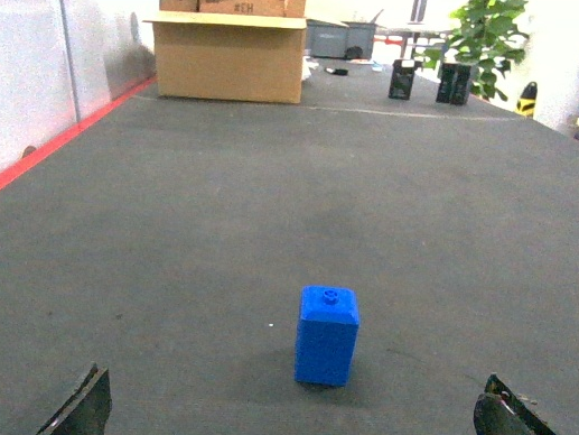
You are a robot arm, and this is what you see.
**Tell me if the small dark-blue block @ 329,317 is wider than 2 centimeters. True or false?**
true

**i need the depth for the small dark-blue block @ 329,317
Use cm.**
34.5

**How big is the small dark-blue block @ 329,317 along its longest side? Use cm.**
8.3

